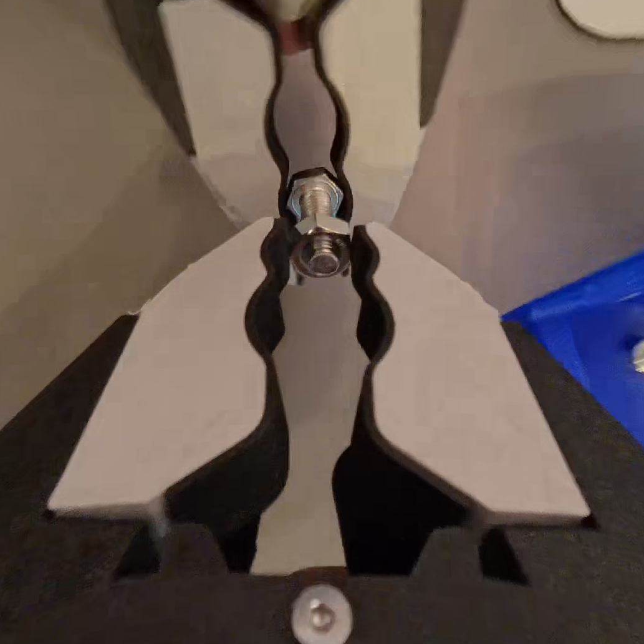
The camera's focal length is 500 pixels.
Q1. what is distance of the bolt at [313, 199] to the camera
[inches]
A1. I'd estimate 5.7 in.

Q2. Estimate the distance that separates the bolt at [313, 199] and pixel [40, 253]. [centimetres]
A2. I get 15.2 cm.

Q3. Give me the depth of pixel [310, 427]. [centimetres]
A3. Looks like 23.1 cm.

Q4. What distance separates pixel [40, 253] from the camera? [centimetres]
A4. It's roughly 22.7 cm from the lens.

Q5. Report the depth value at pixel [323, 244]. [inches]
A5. About 5.1 in.

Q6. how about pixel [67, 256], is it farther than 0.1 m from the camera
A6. yes

